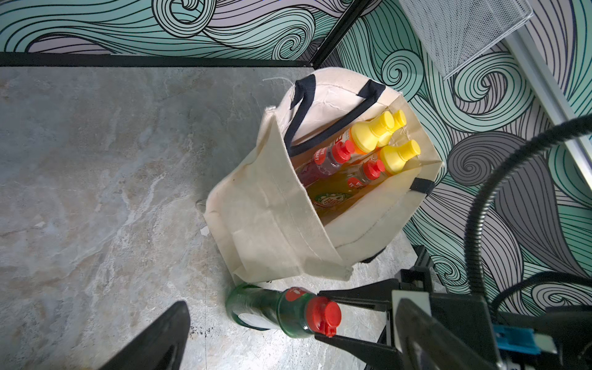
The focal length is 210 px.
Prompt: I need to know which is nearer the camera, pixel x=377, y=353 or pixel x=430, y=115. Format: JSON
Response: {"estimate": "pixel x=377, y=353"}

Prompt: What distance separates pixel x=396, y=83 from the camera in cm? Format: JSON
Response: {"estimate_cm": 63}

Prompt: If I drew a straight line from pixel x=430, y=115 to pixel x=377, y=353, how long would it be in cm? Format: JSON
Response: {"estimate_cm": 63}

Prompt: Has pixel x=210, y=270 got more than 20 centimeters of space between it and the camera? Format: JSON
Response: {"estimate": true}

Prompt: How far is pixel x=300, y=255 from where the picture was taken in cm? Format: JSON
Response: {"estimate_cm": 21}

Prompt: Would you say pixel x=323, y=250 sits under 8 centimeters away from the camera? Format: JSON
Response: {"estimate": false}

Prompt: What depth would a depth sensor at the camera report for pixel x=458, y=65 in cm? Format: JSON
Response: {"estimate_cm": 46}

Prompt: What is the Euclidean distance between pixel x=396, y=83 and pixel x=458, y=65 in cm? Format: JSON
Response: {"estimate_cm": 18}

